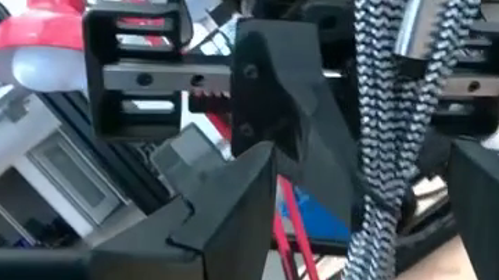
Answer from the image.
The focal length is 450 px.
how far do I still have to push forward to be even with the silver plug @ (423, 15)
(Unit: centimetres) 1.0 cm.
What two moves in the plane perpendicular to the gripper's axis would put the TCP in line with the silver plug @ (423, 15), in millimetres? Right: 15 mm, then up: 33 mm.
